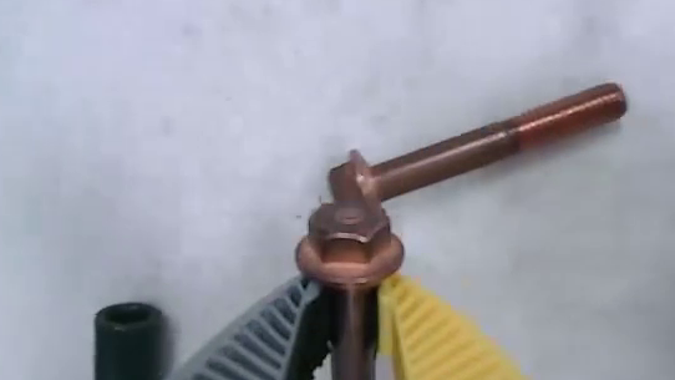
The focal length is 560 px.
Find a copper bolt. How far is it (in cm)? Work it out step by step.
Location: (600, 105)
Edge pixels: (332, 186), (625, 106)
Size in the image = √((625 − 332)² + (186 − 106)²) = 304 px
True size ≈ 7.6 cm
Distance from the camera = focal length × true size / size in the image = 560 × 7.6 / 304 = 14.0 cm
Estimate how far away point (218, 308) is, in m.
0.168
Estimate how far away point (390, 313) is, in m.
0.109
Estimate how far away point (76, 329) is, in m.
0.176
